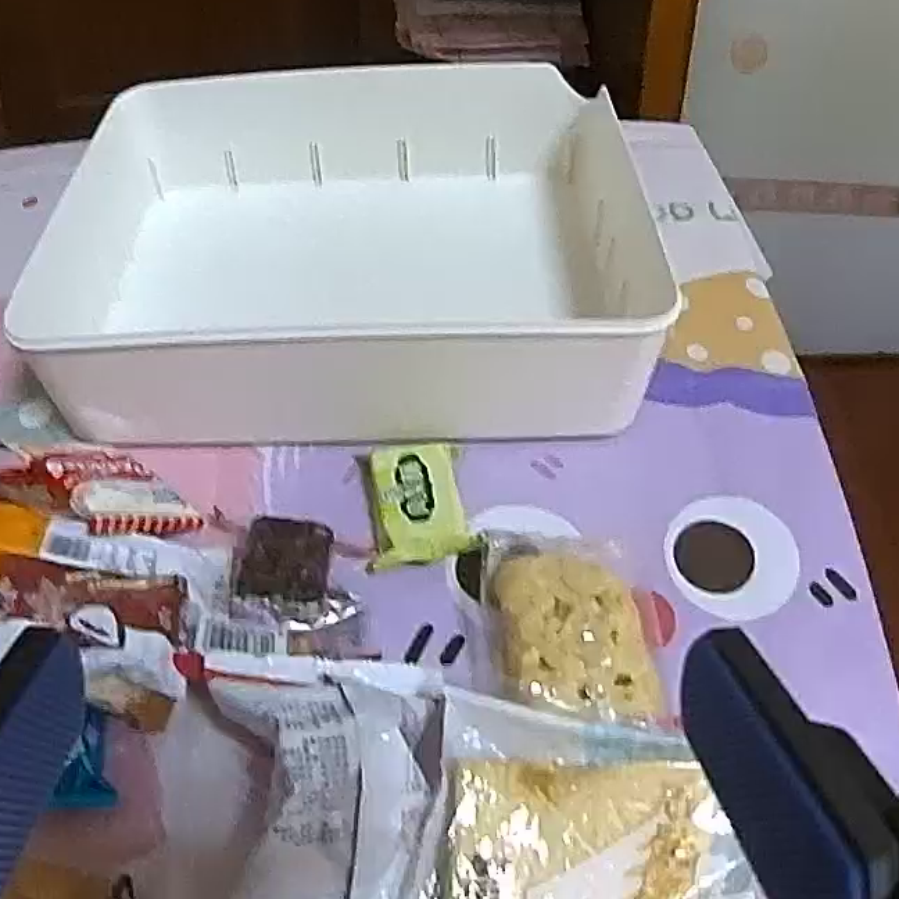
Let's figure out how wide the yellow-green snack is. I need it in centimetres. Roughly is fine. Just the number.
4
Between the white plastic bin and the yellow-green snack, which is nearer the lens?
yellow-green snack
